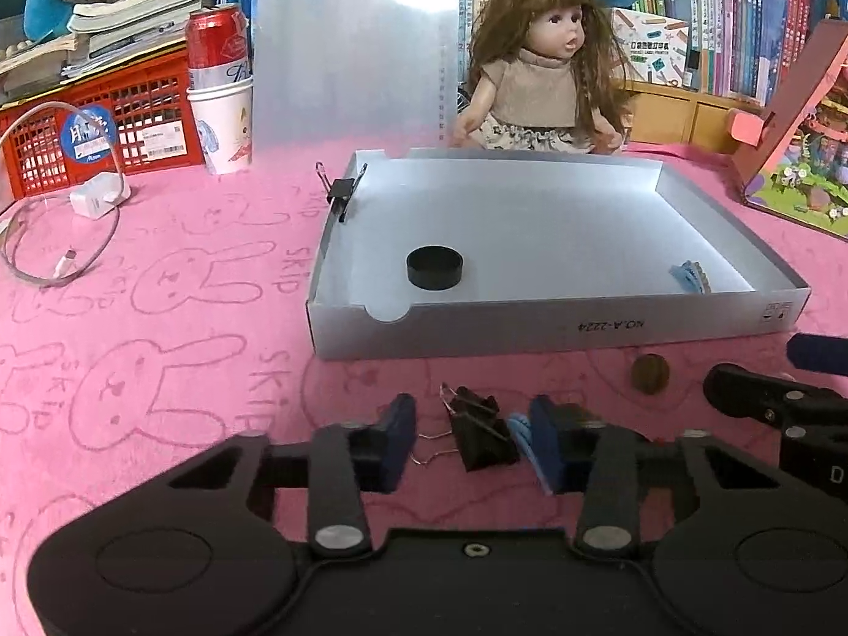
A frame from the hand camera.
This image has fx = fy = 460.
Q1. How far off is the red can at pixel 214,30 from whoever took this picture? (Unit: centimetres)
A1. Looks like 33 centimetres.

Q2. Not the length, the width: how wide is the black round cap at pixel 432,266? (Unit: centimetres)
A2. That'd be about 3 centimetres.

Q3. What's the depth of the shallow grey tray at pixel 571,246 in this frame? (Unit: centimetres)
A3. I'd estimate 32 centimetres.

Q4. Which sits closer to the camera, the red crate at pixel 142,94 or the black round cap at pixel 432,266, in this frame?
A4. The black round cap, by the look of it.

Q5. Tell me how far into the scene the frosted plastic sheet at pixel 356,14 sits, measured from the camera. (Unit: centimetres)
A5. It's 40 centimetres away.

